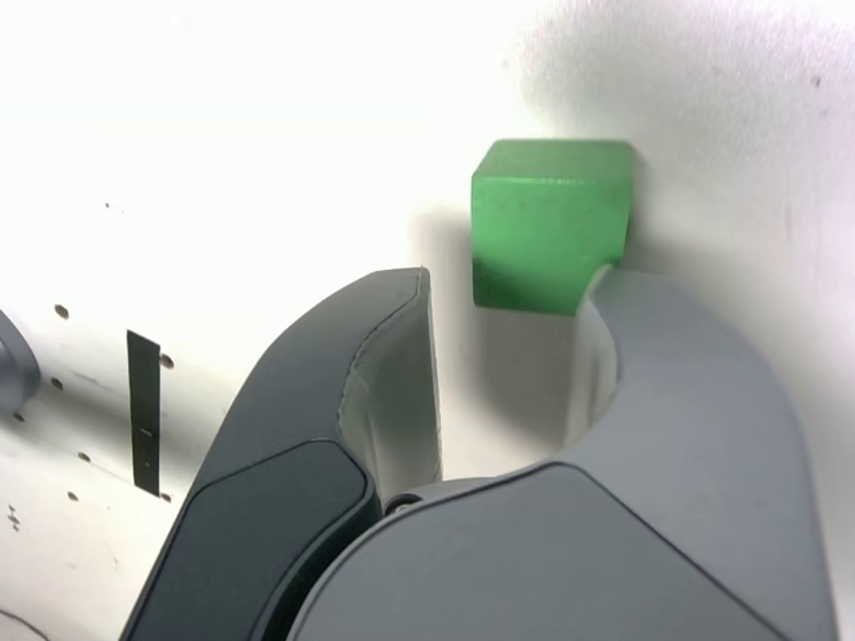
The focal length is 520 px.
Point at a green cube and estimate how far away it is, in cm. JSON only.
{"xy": [551, 199], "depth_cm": 13.2}
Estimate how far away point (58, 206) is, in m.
0.239
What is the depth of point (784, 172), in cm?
14.8
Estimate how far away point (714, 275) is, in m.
0.169
